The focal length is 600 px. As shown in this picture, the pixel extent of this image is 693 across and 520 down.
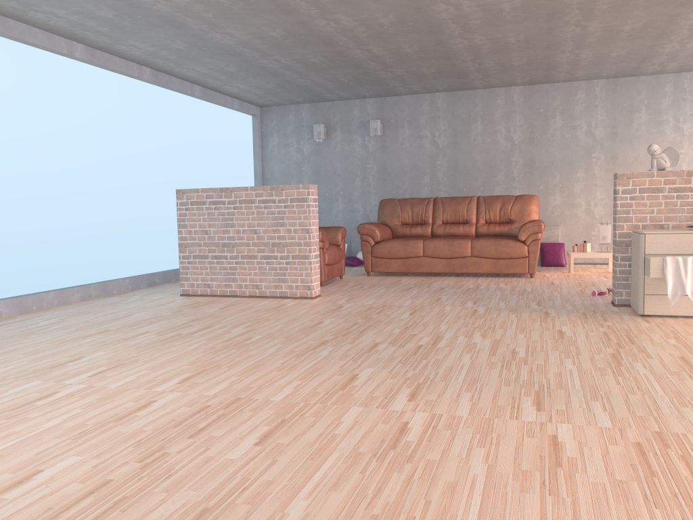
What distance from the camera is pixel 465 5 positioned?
495 centimetres

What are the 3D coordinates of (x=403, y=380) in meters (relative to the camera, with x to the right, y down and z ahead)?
(0.27, 0.57, 2.84)

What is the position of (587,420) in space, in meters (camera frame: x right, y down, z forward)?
(0.90, 0.60, 2.25)

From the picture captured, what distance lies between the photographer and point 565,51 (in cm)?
647

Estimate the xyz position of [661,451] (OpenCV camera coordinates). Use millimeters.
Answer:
(1026, 625, 1955)

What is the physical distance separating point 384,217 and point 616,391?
5.53 meters

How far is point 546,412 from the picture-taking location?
7.72 ft

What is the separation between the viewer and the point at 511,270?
6.84m

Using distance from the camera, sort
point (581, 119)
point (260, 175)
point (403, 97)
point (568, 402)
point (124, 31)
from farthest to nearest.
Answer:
point (260, 175)
point (403, 97)
point (581, 119)
point (124, 31)
point (568, 402)

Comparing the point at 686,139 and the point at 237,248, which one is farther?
the point at 686,139

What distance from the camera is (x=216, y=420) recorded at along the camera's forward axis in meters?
2.35

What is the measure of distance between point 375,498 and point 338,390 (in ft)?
3.40

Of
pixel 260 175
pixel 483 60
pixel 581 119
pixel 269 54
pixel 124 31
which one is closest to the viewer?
pixel 124 31

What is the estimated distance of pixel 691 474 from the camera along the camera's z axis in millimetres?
1785

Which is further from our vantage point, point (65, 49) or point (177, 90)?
point (177, 90)

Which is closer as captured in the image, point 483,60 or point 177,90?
point 483,60

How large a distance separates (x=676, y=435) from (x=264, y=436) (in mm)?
1450

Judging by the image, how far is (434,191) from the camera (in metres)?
8.76

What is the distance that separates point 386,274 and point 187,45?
3.49 meters

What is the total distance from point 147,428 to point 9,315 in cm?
342

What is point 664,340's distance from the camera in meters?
3.54

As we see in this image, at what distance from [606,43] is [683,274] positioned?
3.26 meters

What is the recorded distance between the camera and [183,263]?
594cm
